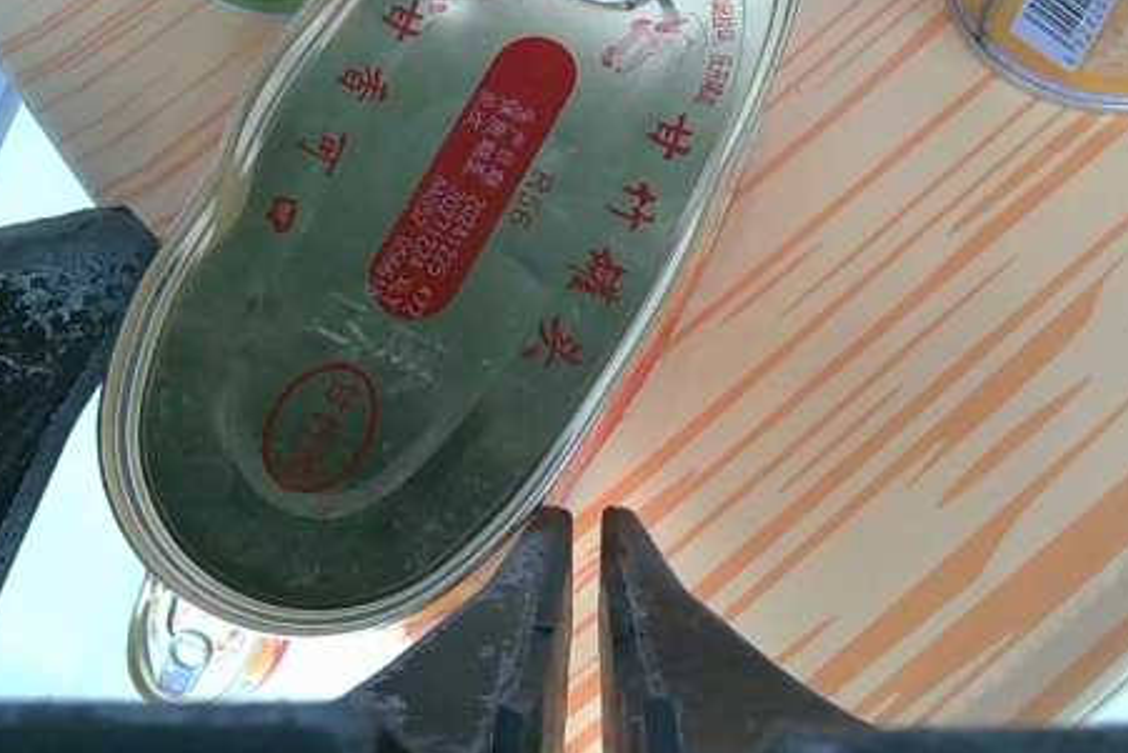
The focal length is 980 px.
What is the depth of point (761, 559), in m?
0.17
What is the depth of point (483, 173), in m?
0.15
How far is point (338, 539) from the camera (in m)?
0.14
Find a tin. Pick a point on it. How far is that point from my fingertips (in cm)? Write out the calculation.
Where the fingertips would meet: at (578, 523), depth ≈ 14.9 cm
Tin: at (418, 281), depth ≈ 14.5 cm
Ahead = object depth - fingertip depth = 14.5 - 14.9 = -0.4 cm
Right of the fingertips ≈ -2.4 cm
Down from the fingertips ≈ -3.6 cm
Distance = √(ahead² + right² + down²) = √((-0.4)² + (-2.4)² + (-3.6)²) = 4.3 cm
